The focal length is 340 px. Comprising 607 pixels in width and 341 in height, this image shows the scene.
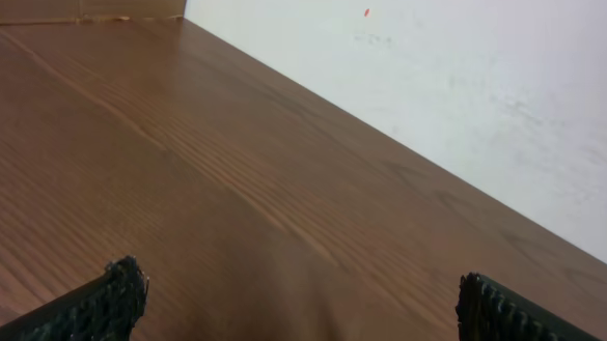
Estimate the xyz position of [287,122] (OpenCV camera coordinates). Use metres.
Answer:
(-0.024, -0.072, 0.508)

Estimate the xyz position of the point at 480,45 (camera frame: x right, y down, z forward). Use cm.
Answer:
(26.4, -18.7, 50.1)

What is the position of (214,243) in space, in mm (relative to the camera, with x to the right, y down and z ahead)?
(-78, 63, 292)

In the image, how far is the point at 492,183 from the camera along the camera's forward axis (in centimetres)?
57.5

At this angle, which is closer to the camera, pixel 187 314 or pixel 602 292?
pixel 187 314

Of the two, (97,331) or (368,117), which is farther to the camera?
(368,117)

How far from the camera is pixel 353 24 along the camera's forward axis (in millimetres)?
561

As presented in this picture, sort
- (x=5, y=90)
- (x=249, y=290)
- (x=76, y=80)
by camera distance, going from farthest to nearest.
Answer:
(x=76, y=80) > (x=5, y=90) > (x=249, y=290)

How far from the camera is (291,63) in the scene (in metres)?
0.633

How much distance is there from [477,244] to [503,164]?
0.585 ft

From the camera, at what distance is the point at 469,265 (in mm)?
406

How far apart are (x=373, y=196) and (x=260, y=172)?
15.3 centimetres

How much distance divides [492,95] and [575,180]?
0.186 m

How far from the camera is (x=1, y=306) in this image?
0.199 meters

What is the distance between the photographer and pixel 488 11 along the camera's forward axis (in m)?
0.482

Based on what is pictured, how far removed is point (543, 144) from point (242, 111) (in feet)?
1.518

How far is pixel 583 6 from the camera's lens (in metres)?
0.440

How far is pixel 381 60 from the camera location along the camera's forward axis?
56.6 centimetres

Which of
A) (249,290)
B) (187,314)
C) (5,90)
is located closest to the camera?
(187,314)

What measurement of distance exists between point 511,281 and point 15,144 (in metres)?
0.548

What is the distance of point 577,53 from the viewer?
0.461 metres

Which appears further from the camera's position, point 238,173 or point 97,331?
point 238,173

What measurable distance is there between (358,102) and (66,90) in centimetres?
43.7
